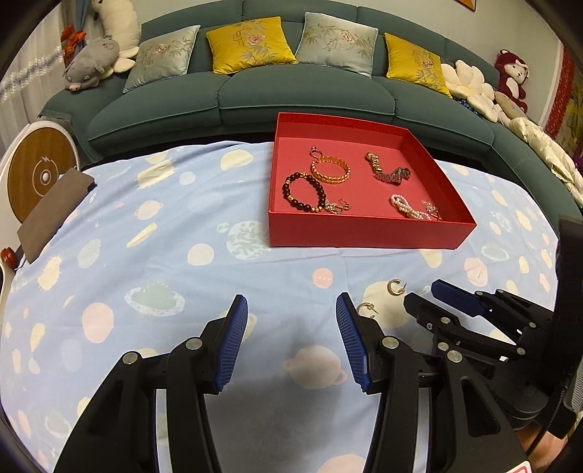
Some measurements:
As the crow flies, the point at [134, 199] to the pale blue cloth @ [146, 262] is 0.123 meters.
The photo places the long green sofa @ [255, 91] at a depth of 0.677 meters.
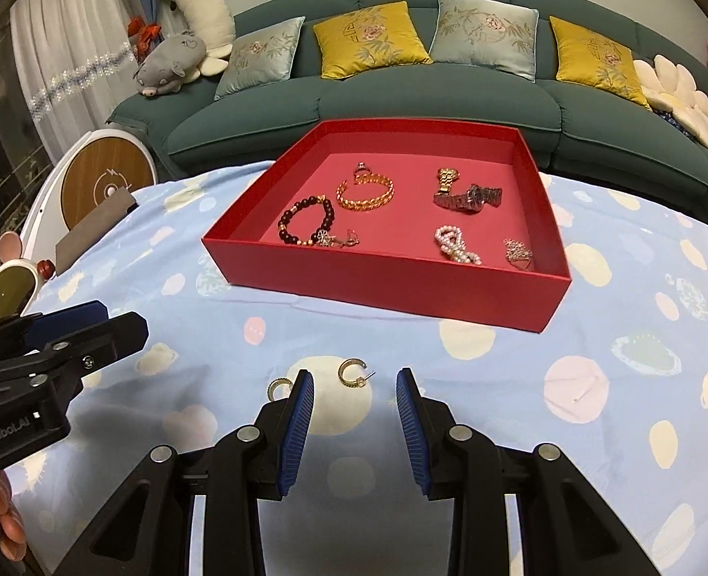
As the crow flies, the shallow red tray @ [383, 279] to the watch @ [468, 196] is 0.128 meters.
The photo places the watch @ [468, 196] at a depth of 0.234 meters.
